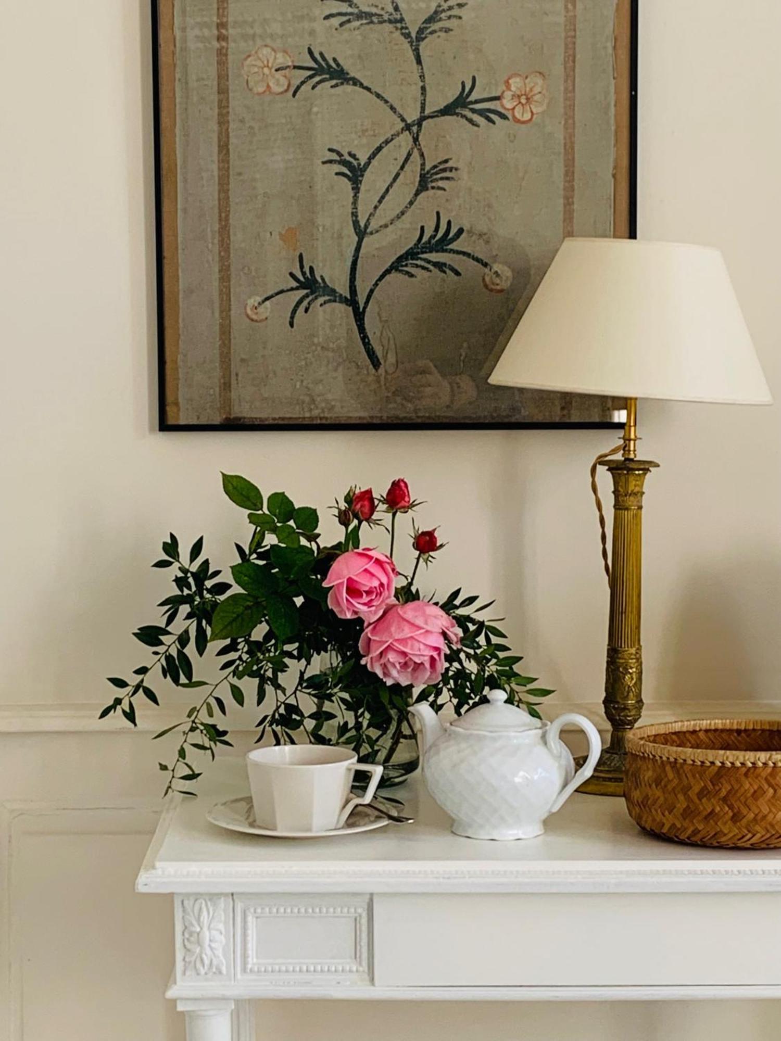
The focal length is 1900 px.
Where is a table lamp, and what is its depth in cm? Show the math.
Location: (630, 359)
Edge pixels: (613, 792), (638, 242)
Size in the image = √((638 - 613)² + (792 - 242)²) = 551 px
Physical size ≈ 47.6 cm
Depth = focal length · physical size / size in the image = 1900 · 47.6 / 551 = 164.1 cm
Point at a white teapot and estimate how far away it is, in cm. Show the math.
Location: (500, 767)
Edge pixels: (423, 761), (589, 775)
Size in the image = √((589 - 423)² + (775 - 761)²) = 167 px
Physical size ≈ 13.7 cm
Depth = focal length · physical size / size in the image = 1900 · 13.7 / 167 = 155.9 cm
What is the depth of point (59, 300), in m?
1.866
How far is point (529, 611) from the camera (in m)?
1.884
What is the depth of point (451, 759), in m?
1.547
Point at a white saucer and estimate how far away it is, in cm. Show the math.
Location: (248, 826)
Edge pixels: (206, 816), (387, 822)
Size in the image = √((387 - 206)² + (822 - 816)²) = 181 px
Physical size ≈ 15.2 cm
Depth = focal length · physical size / size in the image = 1900 · 15.2 / 181 = 159.6 cm
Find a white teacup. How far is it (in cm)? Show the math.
Location: (305, 786)
Edge pixels: (250, 788), (379, 782)
Size in the image = √((379 - 250)² + (788 - 782)²) = 129 px
Physical size ≈ 10.5 cm
Depth = focal length · physical size / size in the image = 1900 · 10.5 / 129 = 154.7 cm
